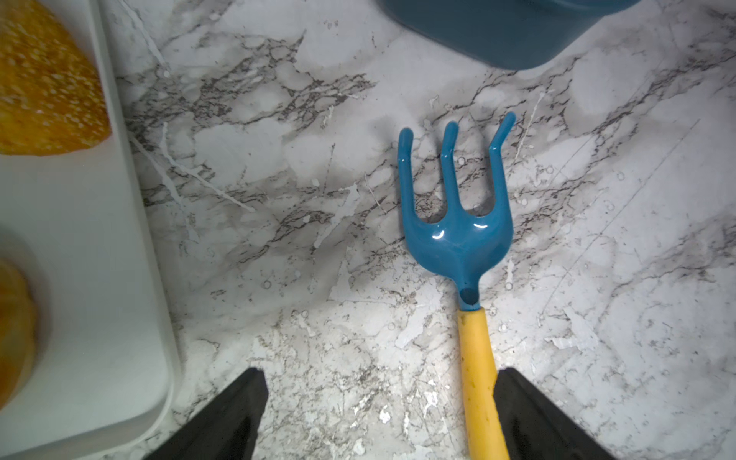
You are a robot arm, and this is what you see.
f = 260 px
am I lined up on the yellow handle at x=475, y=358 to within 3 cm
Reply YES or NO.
NO

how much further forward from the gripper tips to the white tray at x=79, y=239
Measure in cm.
7.6 cm or so.

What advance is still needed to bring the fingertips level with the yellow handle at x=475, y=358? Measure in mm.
About 43 mm.

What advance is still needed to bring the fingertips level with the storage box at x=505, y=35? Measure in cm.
About 11.3 cm along the axis.

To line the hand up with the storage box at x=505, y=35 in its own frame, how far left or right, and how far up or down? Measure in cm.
It's 7.2 cm right and 11.6 cm up.

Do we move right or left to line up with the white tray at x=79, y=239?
I'd say left.

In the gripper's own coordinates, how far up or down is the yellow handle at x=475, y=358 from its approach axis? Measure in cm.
Go 4.4 cm down.

